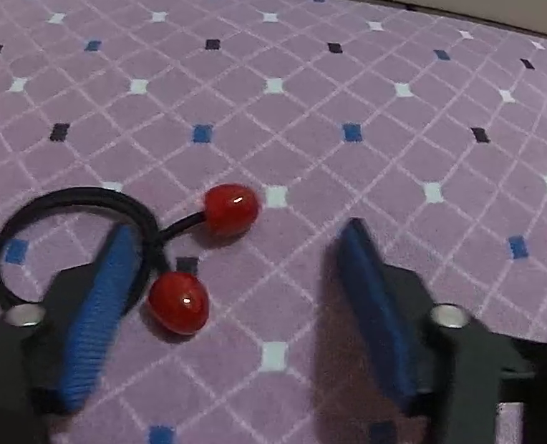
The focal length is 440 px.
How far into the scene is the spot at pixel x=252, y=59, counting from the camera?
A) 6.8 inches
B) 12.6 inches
A) 6.8 inches
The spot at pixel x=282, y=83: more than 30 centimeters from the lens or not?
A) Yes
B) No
B) No
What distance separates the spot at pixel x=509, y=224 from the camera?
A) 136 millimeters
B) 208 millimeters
A) 136 millimeters
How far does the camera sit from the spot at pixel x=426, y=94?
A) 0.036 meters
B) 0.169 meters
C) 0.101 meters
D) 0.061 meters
B) 0.169 meters
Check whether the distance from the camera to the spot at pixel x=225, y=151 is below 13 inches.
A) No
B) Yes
B) Yes
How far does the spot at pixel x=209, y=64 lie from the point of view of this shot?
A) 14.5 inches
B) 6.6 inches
B) 6.6 inches
